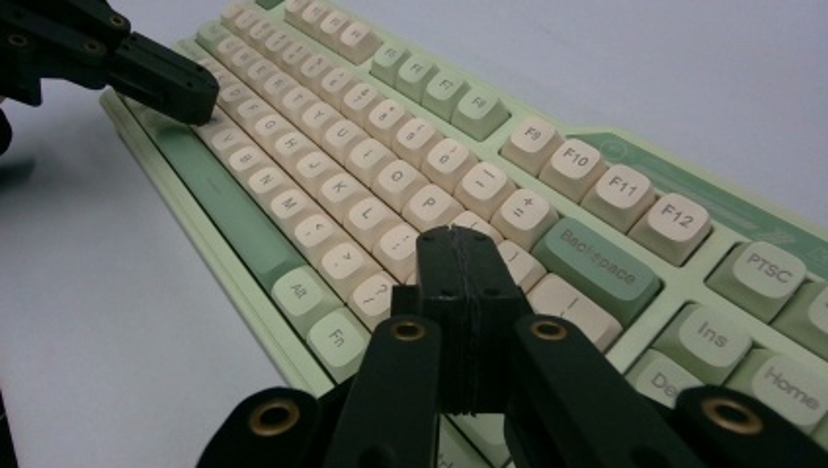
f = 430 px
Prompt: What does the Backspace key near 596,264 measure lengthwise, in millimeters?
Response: Roughly 35 millimeters.

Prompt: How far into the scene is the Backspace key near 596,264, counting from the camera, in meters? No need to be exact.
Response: 0.13 meters, roughly.

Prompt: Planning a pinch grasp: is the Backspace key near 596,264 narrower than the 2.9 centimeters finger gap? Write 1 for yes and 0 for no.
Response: 1

